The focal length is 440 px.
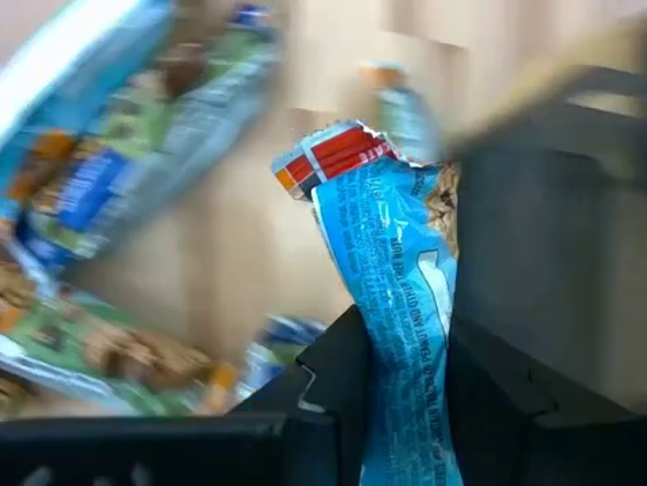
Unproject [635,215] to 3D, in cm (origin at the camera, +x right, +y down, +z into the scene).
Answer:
(19.7, -1.7, 25.7)

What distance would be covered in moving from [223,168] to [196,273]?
1.86 inches

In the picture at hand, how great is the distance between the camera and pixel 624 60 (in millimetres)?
256

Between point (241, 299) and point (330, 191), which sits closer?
point (330, 191)

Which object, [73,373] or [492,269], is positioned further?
[492,269]

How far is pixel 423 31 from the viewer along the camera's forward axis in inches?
8.66

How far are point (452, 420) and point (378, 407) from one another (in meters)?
0.014

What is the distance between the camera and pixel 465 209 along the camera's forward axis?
22.3cm

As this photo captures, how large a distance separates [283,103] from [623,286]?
0.232 meters

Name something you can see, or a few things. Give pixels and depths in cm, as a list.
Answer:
- blue-wrapped granola bar [398, 289]: 8.4 cm

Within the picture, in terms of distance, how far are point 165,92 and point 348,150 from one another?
0.104 metres

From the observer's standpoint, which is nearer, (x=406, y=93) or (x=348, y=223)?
(x=348, y=223)

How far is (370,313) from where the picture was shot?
8.6 centimetres

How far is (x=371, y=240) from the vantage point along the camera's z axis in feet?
0.278

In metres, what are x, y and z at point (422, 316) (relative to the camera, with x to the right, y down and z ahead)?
(0.020, 0.014, 0.085)

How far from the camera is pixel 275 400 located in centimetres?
6.2

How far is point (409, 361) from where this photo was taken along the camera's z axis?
0.084m

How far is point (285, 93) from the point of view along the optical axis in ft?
0.663
